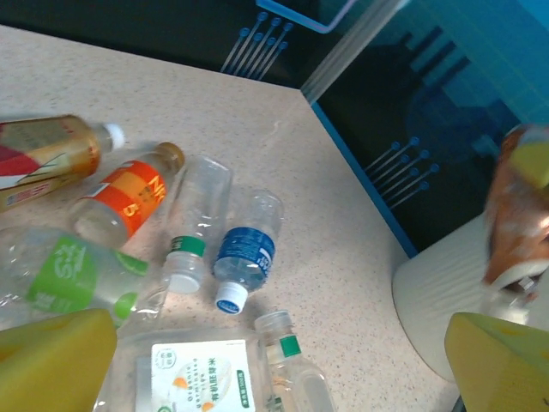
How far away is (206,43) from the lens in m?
0.60

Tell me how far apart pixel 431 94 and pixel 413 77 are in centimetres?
5.5

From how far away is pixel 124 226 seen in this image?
30.0 centimetres

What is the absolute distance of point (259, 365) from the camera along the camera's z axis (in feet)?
1.02

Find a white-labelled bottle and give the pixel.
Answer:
[196, 374]

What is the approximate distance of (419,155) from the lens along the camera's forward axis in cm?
72.5

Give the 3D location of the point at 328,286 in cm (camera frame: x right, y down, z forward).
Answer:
(8.2, 12.1, 50.0)

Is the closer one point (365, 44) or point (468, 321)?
point (468, 321)

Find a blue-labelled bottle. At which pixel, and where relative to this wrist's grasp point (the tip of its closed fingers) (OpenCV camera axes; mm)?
[247,254], offset (-30, 18, 266)

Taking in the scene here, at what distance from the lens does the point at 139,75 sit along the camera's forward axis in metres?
0.51

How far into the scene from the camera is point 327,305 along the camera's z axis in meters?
0.47

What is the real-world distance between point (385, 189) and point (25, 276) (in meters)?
0.71

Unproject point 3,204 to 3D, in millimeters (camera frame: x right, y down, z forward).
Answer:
(-224, -1, 274)

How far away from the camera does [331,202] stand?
0.63m

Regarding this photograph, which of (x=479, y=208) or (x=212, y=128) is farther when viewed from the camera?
(x=479, y=208)

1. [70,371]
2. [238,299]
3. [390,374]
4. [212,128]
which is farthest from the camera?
[212,128]

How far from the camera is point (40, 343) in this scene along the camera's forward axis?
70 millimetres

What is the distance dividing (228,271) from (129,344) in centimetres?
12.2

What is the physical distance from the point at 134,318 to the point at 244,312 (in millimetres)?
148
